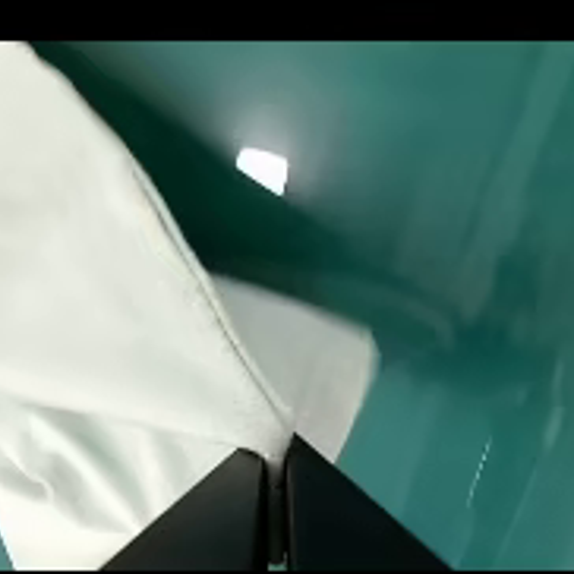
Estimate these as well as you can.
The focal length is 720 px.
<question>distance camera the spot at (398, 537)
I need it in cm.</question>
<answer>about 11.4 centimeters</answer>
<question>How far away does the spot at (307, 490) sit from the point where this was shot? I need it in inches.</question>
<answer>about 5.2 inches</answer>
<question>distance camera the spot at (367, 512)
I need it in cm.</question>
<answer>about 12.3 centimeters</answer>
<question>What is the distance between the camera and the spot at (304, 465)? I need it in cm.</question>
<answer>about 14.5 centimeters</answer>
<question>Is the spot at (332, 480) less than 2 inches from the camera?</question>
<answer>no</answer>
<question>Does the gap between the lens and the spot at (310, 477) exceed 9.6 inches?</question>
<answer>no</answer>
